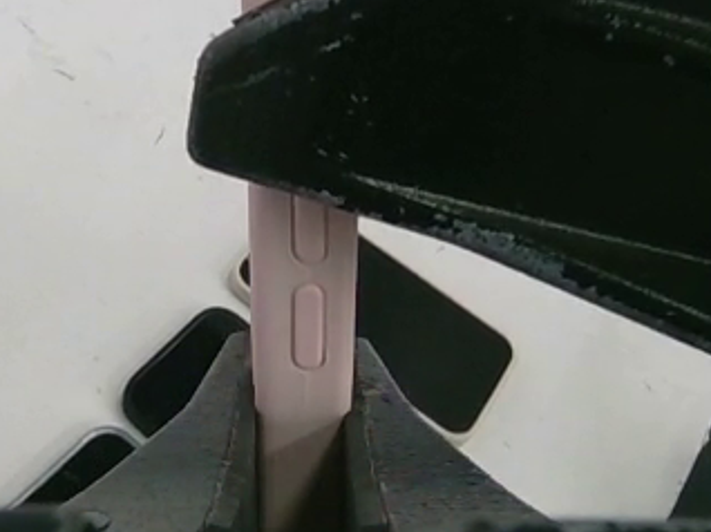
Q1. By what amount is pixel <580, 495> deeper than pixel <318, 247>? [cm] Roughly is fine.
A1. 36

Q2. What's the distance to pixel <441, 209> from the camera position? [cm] Roughly is fine.
A2. 8

Q3. How far apart, point to point, are pixel <128, 50> and pixel <441, 209>? [cm] Roughly is fine.
A3. 48

